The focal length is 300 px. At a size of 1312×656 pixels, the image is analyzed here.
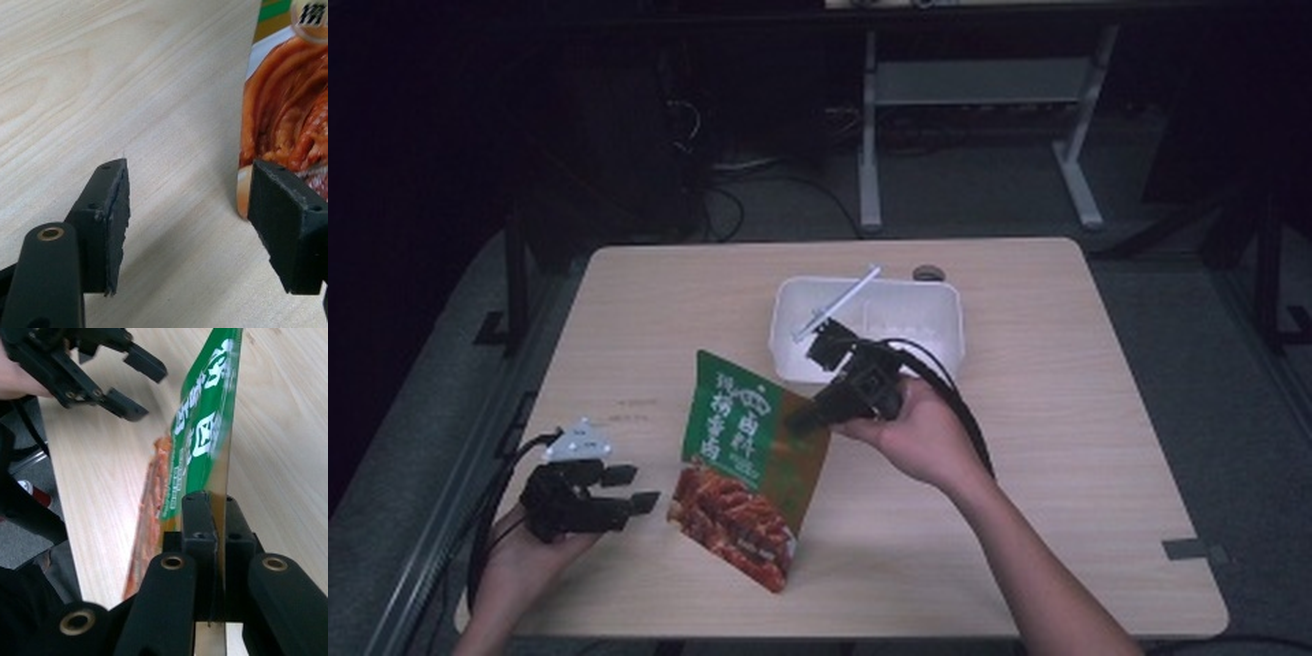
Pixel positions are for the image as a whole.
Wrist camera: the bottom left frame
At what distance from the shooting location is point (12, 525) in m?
1.235

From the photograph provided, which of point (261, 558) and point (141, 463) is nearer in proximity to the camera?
point (261, 558)

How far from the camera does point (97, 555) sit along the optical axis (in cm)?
29.5

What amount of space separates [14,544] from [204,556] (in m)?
1.289

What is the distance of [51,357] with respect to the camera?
0.243m

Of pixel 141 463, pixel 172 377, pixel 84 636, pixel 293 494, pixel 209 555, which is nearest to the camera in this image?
pixel 84 636

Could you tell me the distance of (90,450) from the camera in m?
0.344

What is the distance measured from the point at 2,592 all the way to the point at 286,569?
42.4 centimetres

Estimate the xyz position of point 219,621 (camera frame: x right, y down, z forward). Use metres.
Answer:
(0.015, 0.034, 0.077)

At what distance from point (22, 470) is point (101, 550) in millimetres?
1242

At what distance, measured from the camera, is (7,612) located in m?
0.369

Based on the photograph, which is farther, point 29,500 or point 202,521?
point 29,500

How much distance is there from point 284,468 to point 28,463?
134.2cm

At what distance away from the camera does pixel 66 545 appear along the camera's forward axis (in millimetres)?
428

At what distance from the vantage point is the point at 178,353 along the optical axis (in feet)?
1.122

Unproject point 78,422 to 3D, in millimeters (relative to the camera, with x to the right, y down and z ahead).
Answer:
(-104, -84, 367)

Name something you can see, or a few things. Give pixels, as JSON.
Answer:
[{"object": "pouch", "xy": [200, 431]}]

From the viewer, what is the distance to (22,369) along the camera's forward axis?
0.271 m
